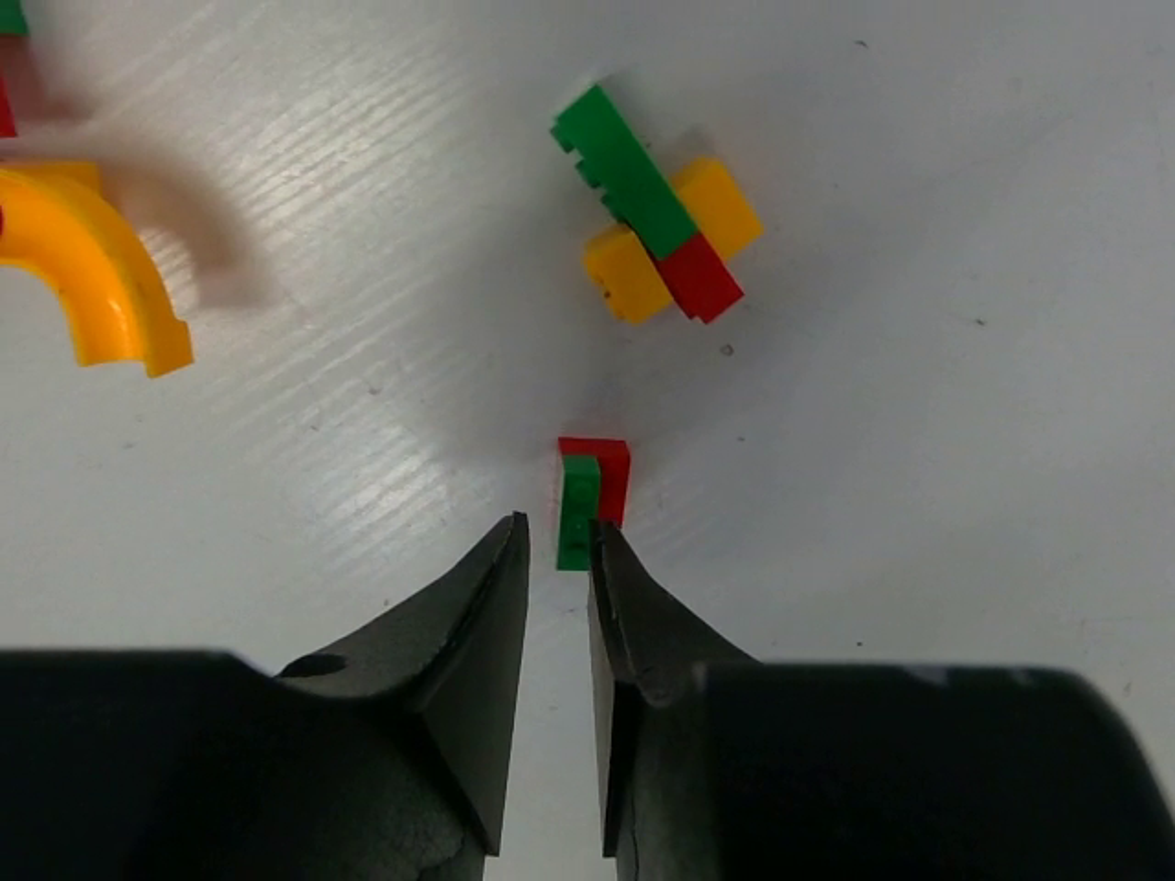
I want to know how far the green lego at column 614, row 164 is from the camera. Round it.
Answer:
5 inches
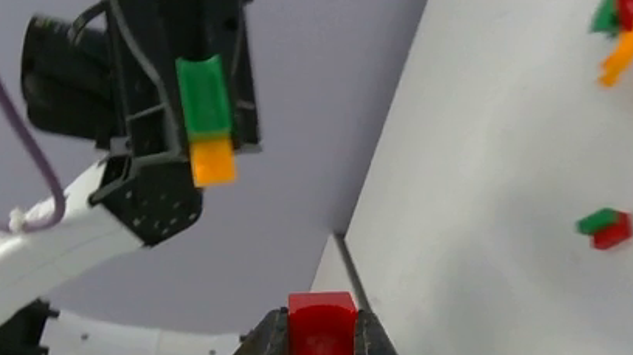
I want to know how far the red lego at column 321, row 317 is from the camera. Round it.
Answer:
6 inches
